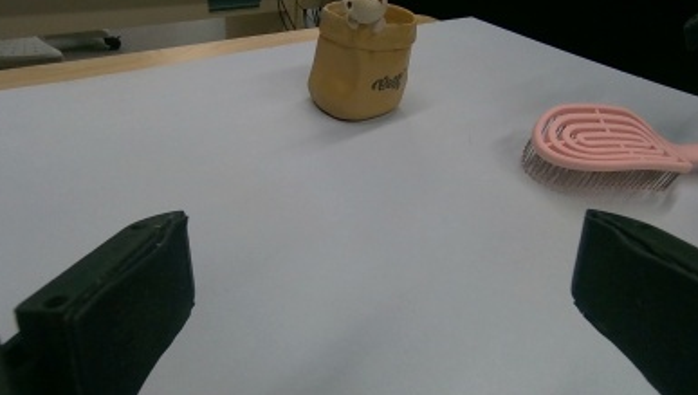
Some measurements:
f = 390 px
Need to know the nearer one: the spot at column 541, row 361 or the spot at column 511, row 251.
I'd say the spot at column 541, row 361.

Find the distance between the spot at column 336, row 11 and the spot at column 541, row 361. I need it in centimetres.
It comes to 26.7 cm.

The spot at column 336, row 11 and the spot at column 220, row 383: which is further from the camera?
I'd go with the spot at column 336, row 11.

ok so the spot at column 217, row 249 and the spot at column 177, row 100, which one is further away from the camera in this shot
The spot at column 177, row 100 is the farther one.

Find the depth of the spot at column 412, row 2. I need it in centimetres.
It's roughly 139.7 cm from the lens.

Estimate how far the spot at column 220, row 383 lies from the spot at column 511, row 251 in the physical scene. I need it in centimetres.
Looks like 17.1 cm.

How distant is the spot at column 177, row 100 from the spot at column 412, row 2 in centimetres?
Straight line: 129.0 cm.

